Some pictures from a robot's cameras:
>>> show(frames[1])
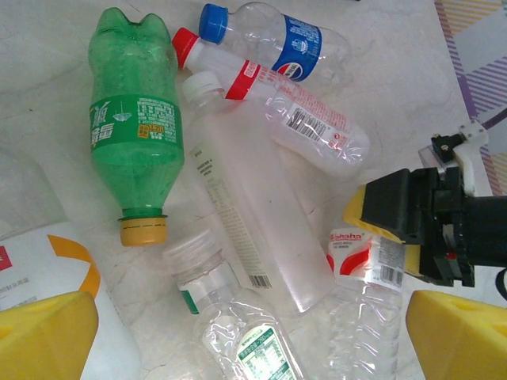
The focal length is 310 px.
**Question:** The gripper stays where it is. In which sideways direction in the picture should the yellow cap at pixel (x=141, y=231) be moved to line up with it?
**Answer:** right

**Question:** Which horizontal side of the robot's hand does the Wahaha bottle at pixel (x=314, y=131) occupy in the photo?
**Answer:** right

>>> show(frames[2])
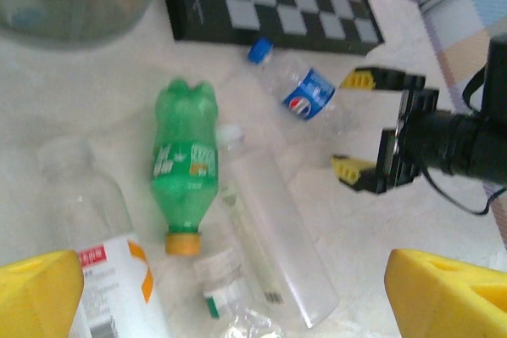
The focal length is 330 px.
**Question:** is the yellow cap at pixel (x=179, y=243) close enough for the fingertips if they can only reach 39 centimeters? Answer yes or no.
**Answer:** yes

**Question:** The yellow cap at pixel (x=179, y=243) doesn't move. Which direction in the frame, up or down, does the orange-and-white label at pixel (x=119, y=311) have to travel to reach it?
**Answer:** up

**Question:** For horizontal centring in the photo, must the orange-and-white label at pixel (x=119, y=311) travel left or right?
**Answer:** right

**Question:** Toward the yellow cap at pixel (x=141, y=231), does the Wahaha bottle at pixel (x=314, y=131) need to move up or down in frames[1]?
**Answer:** down

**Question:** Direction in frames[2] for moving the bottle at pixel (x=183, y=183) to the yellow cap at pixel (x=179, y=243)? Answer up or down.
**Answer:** down

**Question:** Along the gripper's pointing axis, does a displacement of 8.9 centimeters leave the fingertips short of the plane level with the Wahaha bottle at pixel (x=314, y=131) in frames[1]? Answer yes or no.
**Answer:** yes

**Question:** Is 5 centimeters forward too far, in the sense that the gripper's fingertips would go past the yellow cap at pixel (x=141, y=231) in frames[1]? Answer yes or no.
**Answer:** no

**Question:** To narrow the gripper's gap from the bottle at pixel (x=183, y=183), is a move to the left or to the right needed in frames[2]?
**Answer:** left

